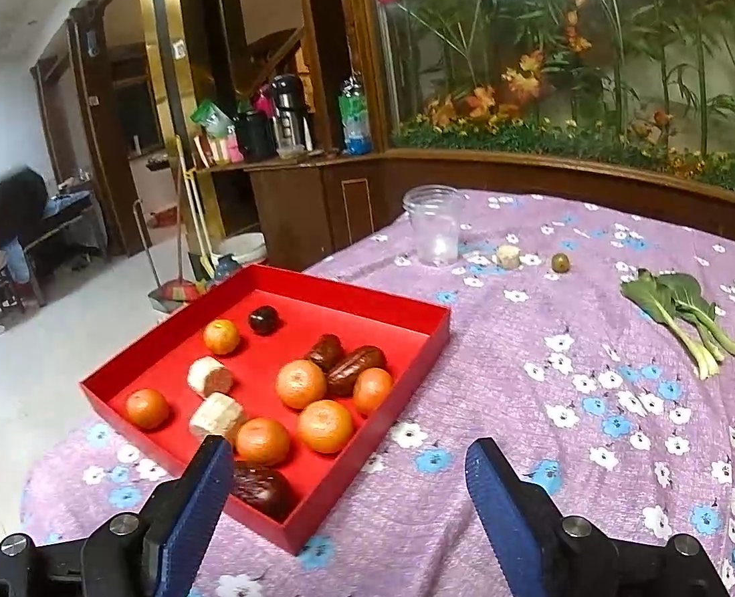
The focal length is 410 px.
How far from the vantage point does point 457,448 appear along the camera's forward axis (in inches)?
9.95

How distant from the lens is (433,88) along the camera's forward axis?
1.398m

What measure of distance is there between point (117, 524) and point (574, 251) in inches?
22.66

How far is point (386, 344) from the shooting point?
362mm

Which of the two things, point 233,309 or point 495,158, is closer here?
point 233,309

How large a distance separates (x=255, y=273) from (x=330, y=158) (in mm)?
1247

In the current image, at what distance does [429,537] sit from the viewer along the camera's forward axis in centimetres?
19.2

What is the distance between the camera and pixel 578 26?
98.4cm

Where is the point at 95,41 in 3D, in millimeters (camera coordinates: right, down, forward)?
(-2336, -2368, 2507)

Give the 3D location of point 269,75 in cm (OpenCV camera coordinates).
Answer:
(-49.6, -118.8, 190.0)

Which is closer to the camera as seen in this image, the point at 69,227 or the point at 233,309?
the point at 233,309

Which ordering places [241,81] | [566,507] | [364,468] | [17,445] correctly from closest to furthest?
1. [566,507]
2. [364,468]
3. [17,445]
4. [241,81]

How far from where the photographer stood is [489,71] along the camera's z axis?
4.062ft

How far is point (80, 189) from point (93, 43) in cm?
143.5

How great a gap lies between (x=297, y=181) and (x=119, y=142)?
2.581m

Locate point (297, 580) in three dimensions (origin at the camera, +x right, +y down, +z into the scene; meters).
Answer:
(-0.036, 0.149, 0.178)

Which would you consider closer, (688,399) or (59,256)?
(688,399)

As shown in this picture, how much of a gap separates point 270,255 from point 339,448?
1.796 m

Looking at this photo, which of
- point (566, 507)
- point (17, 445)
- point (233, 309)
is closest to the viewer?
point (566, 507)

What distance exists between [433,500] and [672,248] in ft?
1.806

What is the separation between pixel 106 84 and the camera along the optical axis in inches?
108.72

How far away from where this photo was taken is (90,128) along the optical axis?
2762 millimetres

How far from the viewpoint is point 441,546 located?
0.589 feet
